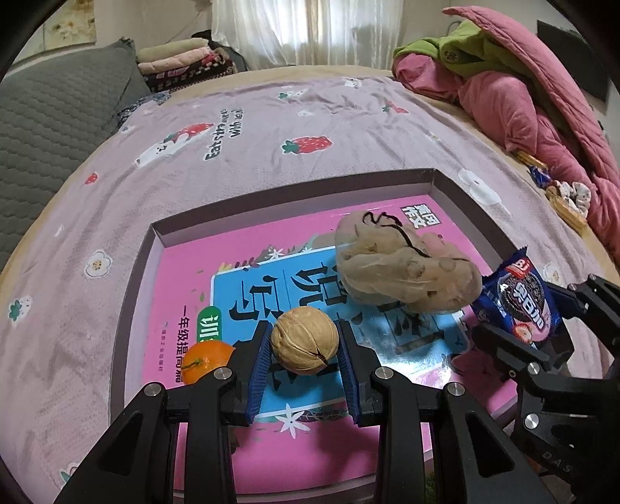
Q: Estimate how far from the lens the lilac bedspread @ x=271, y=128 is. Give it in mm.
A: 365 millimeters.
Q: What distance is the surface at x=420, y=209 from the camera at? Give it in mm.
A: 216 millimeters.
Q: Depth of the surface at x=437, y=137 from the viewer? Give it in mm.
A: 340 millimeters.
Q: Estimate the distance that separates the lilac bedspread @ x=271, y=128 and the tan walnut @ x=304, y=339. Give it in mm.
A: 383 millimeters.
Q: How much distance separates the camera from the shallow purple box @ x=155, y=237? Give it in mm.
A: 201 millimeters.
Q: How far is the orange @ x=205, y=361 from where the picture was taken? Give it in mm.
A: 112 millimeters.
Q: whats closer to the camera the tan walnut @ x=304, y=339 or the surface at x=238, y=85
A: The tan walnut @ x=304, y=339.
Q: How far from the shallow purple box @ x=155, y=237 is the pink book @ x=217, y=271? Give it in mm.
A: 83 millimeters.
